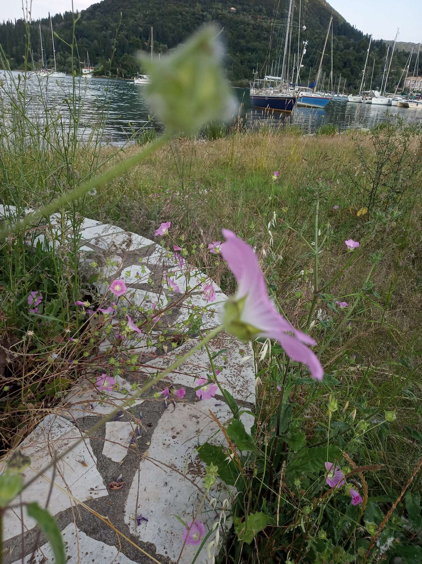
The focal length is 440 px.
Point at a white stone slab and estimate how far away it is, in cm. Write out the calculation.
Pixel: (201, 365)
Edge pixels: (145, 363), (253, 369)
Span in the image = sqrt((253 - 145)^2 + (369 - 363)^2) = 108 px
True span ≈ 33.0 cm
Distance from the camera = focal length * true span / span in the image = 440 * 33.0 / 108 = 134.4 cm
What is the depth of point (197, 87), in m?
0.341
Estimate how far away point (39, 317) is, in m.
1.274
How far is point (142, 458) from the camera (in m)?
1.068
